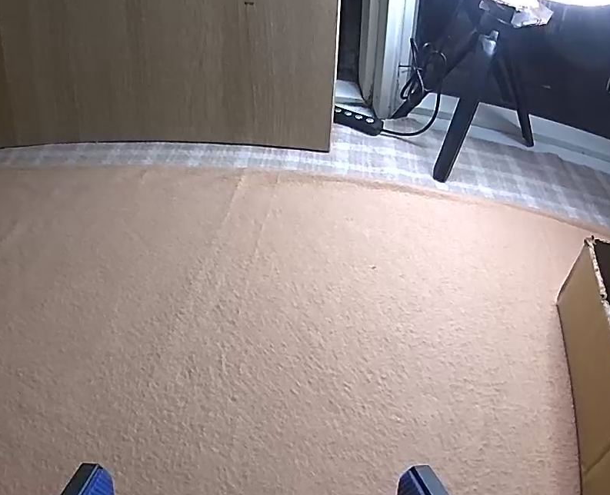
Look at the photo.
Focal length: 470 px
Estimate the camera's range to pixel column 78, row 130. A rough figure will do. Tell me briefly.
The range from the camera to pixel column 78, row 130 is 0.50 meters.

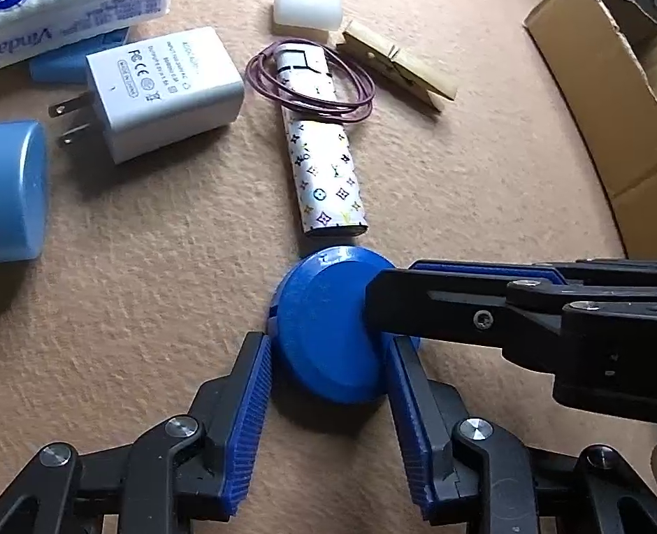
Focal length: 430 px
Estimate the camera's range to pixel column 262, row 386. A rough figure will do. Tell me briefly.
The range from the camera to pixel column 262, row 386 is 0.11 meters.

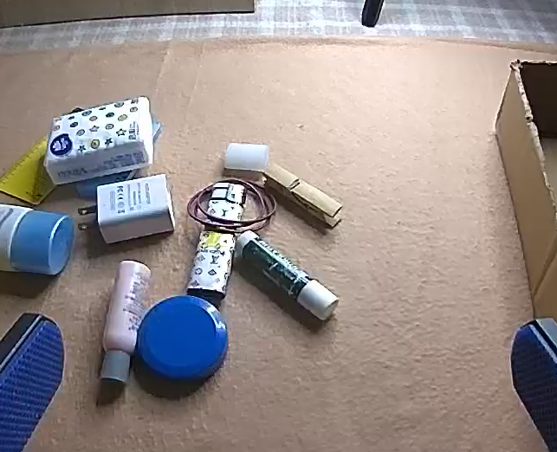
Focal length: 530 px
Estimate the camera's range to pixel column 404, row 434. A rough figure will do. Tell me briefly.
The range from the camera to pixel column 404, row 434 is 0.26 meters.

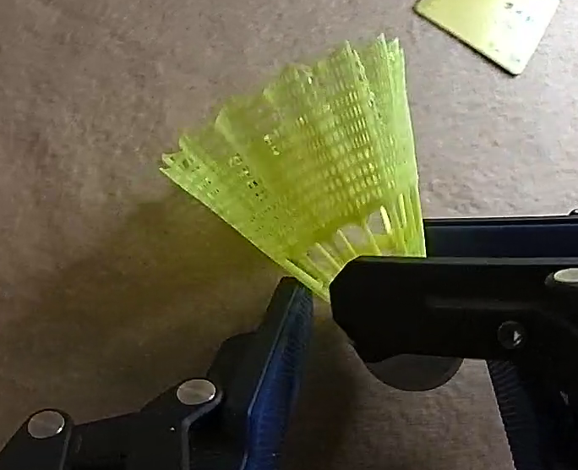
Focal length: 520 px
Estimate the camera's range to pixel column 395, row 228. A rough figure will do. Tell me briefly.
The range from the camera to pixel column 395, row 228 is 0.11 meters.

